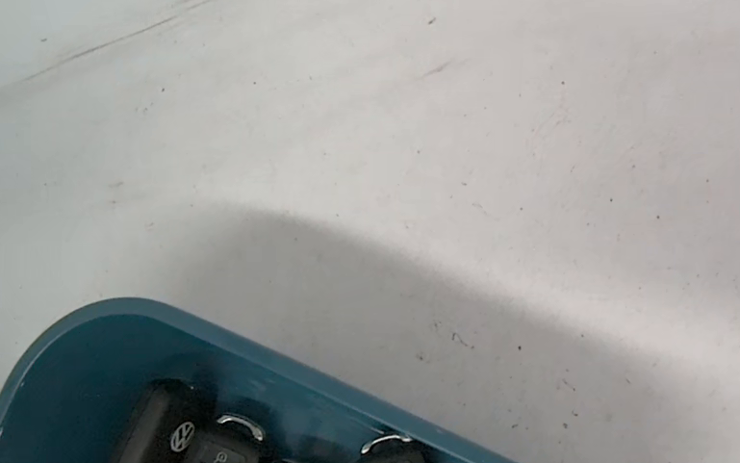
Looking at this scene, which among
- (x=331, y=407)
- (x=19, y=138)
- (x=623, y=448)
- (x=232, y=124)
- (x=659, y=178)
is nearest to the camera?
(x=623, y=448)

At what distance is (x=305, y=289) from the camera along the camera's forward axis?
298 mm

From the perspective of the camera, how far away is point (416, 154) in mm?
294

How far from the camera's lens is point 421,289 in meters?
0.277

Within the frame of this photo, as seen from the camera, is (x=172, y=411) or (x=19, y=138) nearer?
(x=172, y=411)

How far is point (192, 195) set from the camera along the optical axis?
0.331 m

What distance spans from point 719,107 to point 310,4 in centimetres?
19.2

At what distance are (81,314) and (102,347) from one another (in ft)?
0.056

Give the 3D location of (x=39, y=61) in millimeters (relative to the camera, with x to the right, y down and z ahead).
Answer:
(-153, -73, 384)

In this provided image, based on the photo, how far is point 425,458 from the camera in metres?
0.243

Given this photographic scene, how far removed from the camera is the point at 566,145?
10.59 inches

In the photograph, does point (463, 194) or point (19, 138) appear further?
point (19, 138)

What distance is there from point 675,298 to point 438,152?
0.117 m

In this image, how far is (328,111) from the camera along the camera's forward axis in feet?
1.037

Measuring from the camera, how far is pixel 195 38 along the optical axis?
353 mm

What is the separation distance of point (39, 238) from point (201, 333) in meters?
0.155

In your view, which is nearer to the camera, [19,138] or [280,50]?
[280,50]

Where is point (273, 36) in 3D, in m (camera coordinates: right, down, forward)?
(-0.039, -0.082, 0.337)

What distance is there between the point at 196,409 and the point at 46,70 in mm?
188

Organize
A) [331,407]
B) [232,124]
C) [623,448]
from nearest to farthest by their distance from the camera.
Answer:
[623,448] < [331,407] < [232,124]

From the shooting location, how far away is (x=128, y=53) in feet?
1.199

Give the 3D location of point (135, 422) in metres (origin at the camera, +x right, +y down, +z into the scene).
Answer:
(-0.085, 0.070, 0.271)

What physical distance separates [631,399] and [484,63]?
0.151 m
